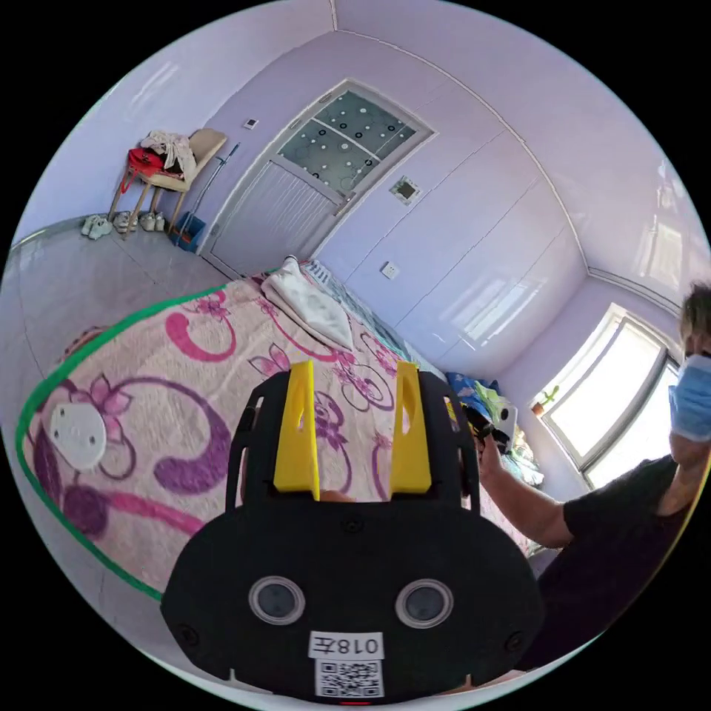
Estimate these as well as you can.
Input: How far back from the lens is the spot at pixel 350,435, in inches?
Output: Approximately 14.5 inches.
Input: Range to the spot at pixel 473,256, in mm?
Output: That's 1410 millimeters.
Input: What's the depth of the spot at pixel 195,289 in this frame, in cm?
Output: 112.7 centimeters, roughly.
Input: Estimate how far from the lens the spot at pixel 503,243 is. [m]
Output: It's 1.330 meters away.
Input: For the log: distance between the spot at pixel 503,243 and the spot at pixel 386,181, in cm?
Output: I get 107.4 centimeters.
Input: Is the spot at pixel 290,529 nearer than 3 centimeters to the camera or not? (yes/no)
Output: No
